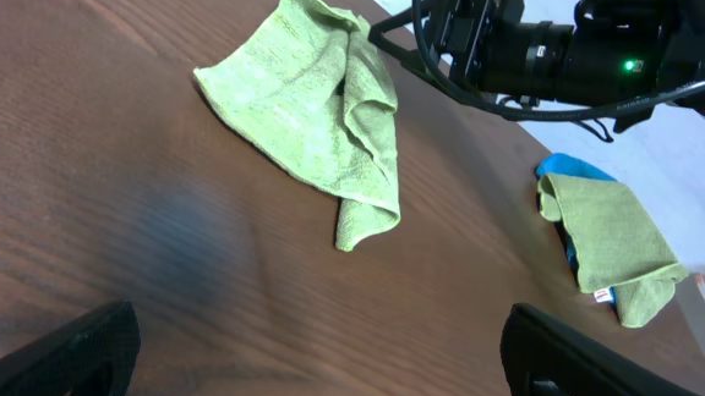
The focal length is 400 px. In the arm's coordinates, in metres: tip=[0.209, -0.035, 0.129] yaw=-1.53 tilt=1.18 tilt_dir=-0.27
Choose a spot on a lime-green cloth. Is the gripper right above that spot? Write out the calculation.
Lime-green cloth: pixel (320, 127)
Going straight down, the gripper lands at: (134, 390)
Error right in the picture ~ 0.099 m
Error up in the picture ~ 0.216 m
Picture right, in the arm's axes = (cos(yaw), sin(yaw)) = (cos(-1.53), sin(-1.53)) = (0.041, -0.999)
Picture up, in the arm's axes = (-sin(yaw), cos(yaw)) = (0.999, 0.041)
Move = error right * picture right + error up * picture up = 0.099 * (0.041, -0.999) + 0.216 * (0.999, 0.041) = (0.220, -0.090) m
New position = tip + move = (0.209, -0.035) + (0.220, -0.090) = (0.429, -0.125) m
Length of the move = sqrt(0.220**2 + (-0.090)**2) = 0.238 m
Lined up (within 0.02 m)? 0.238 >= 0.02, so no
